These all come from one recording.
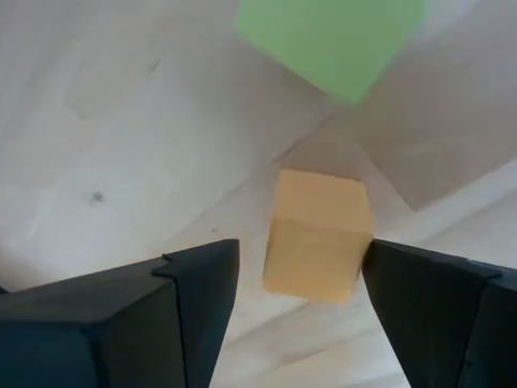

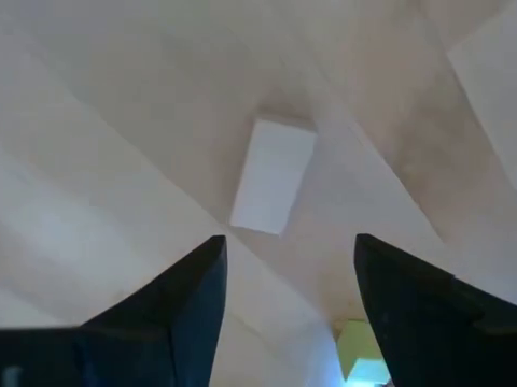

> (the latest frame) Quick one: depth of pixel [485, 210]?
19.4 cm
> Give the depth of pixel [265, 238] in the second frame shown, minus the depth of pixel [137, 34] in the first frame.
9.3 cm
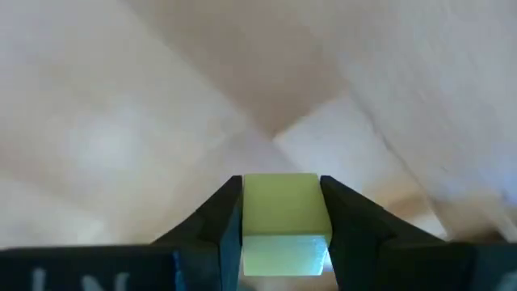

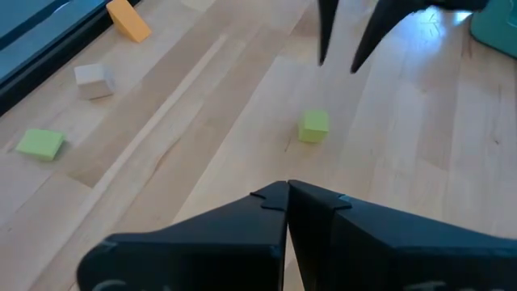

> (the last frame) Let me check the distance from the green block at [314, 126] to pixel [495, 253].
29.7 cm
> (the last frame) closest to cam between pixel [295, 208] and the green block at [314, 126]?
pixel [295, 208]
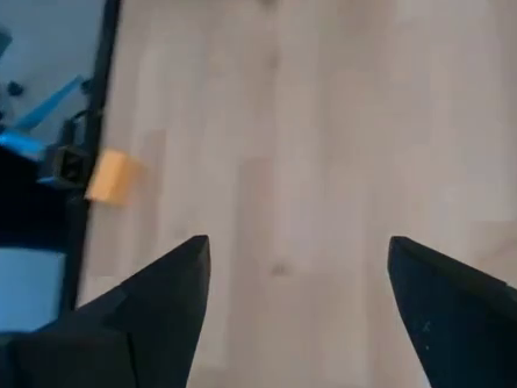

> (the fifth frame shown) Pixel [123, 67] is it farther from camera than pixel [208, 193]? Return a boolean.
true
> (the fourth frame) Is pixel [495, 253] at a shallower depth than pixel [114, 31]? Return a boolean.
true
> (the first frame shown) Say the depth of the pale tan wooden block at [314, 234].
10.0 cm
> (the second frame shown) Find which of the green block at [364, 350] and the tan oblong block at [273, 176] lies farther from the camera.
the green block
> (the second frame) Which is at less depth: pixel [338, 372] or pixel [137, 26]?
pixel [137, 26]
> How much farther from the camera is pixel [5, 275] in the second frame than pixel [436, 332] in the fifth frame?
13.7 cm
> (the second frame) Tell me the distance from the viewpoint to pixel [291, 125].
15.9 cm
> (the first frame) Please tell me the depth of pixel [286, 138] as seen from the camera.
12.0 cm
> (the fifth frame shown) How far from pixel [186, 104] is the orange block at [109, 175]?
12.7 cm
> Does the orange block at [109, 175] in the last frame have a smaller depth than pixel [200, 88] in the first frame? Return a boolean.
false
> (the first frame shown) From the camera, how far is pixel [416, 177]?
12.2 cm
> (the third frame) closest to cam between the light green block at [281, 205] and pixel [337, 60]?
the light green block at [281, 205]
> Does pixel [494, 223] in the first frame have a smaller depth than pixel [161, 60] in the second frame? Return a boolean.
true
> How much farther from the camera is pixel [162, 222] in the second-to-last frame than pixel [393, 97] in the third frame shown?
15.2 cm
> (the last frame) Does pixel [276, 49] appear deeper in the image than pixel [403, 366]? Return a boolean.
true
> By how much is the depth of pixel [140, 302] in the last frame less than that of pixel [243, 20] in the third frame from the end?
3.9 cm
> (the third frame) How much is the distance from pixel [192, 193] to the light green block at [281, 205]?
9.8 cm
